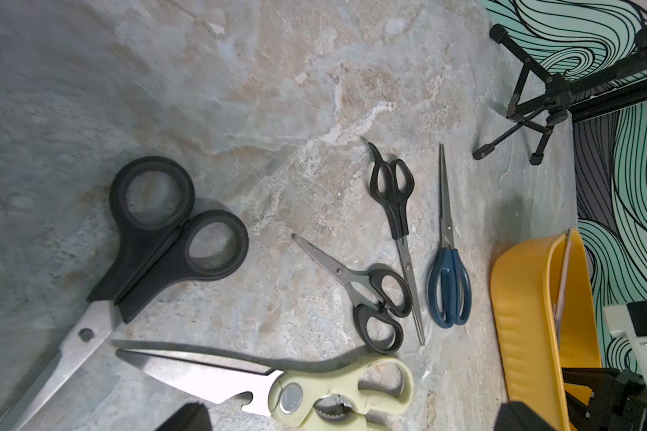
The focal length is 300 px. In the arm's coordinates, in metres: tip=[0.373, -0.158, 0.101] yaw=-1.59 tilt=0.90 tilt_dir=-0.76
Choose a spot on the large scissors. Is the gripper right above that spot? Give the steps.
Large scissors: pixel (153, 262)
Spot straight below the gripper: (245, 366)
Gap right in the picture ≈ -0.046 m
Gap up in the picture ≈ 0.050 m
Picture right, in the arm's axes = (cos(yaw), sin(yaw)) = (cos(-1.59), sin(-1.59)) = (-0.019, -1.000)
Picture up, in the arm's axes = (-sin(yaw), cos(yaw)) = (1.000, -0.019)
Move = gap right × picture right + gap up × picture up = -0.046 × (-0.019, -1.000) + 0.050 × (1.000, -0.019) = (0.051, 0.045) m
New position = tip + move = (0.373, -0.158) + (0.051, 0.045) = (0.424, -0.113) m
Length of the move = √(0.051² + 0.045²) = 0.068 m
Lined up (within 0.02 m)? 0.068 ≥ 0.02, so no
